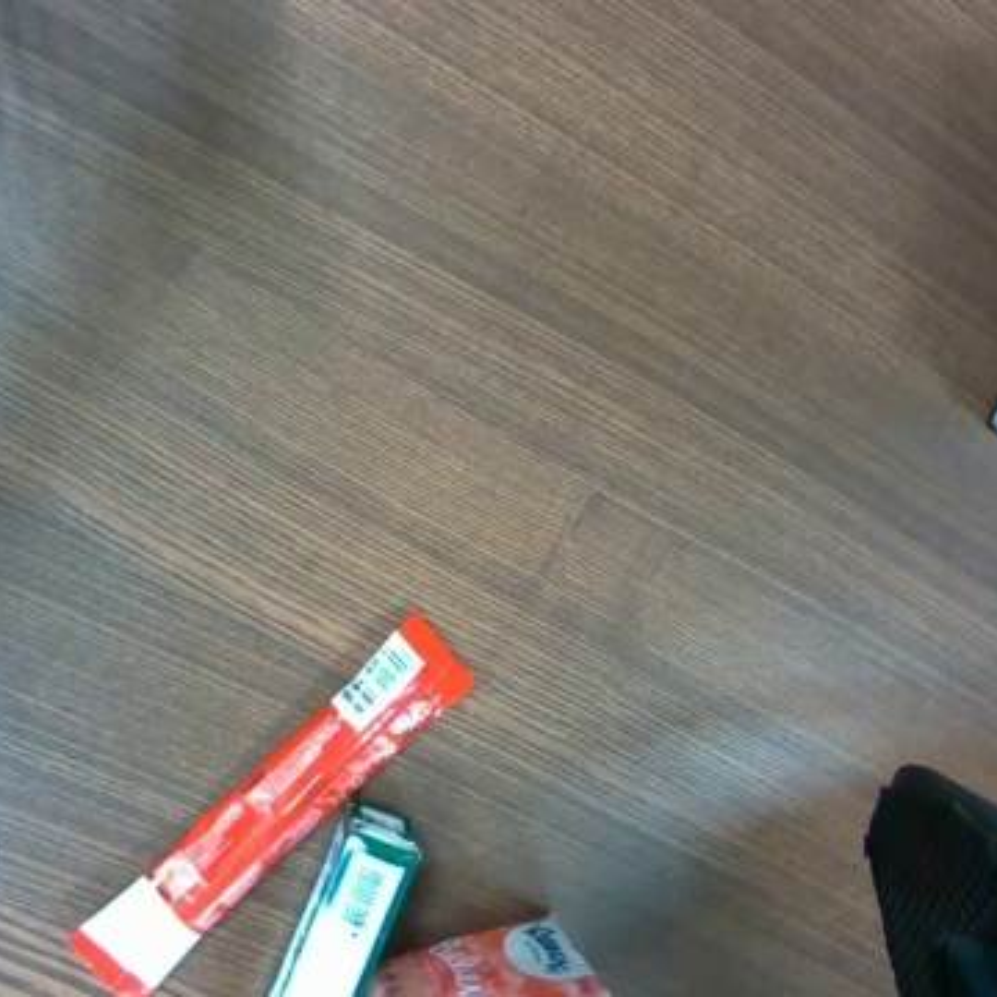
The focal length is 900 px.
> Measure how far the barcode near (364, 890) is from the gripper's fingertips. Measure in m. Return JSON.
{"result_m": 0.21}
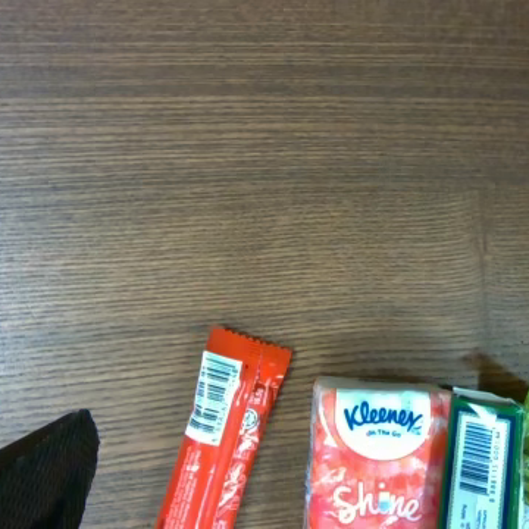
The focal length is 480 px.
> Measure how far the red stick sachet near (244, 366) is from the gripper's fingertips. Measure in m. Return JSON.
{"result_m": 0.10}
